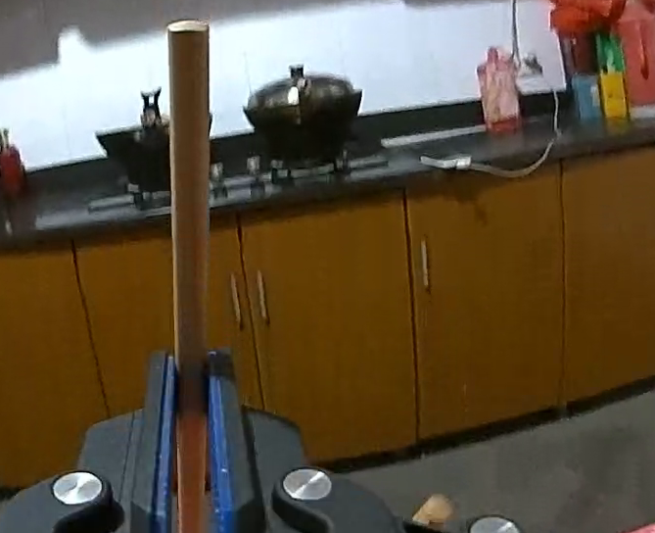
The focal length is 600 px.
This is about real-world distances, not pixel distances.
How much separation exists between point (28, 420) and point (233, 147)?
3.244ft

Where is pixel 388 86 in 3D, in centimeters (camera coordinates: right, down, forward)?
(20.6, -56.0, 185.9)

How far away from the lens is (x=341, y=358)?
4.725 feet

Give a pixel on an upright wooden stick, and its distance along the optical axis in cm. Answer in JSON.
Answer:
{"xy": [188, 209], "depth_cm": 9.8}

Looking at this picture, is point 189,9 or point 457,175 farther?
point 189,9

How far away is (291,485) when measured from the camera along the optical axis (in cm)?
8.4

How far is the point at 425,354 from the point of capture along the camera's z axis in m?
1.473

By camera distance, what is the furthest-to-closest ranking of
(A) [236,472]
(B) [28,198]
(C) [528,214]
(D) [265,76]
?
1. (D) [265,76]
2. (B) [28,198]
3. (C) [528,214]
4. (A) [236,472]

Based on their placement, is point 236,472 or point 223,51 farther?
point 223,51

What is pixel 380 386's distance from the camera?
148.0 centimetres

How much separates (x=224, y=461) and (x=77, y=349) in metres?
1.385

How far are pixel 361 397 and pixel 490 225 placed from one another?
1.686 ft

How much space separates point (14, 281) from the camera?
1.273m

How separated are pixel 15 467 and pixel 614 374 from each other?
5.514 feet

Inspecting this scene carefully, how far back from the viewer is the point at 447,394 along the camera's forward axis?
151.8 centimetres

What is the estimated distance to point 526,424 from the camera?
164.4 cm

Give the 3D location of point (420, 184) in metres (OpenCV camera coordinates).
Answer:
(0.214, -0.181, 1.357)

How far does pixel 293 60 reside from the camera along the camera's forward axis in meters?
1.795
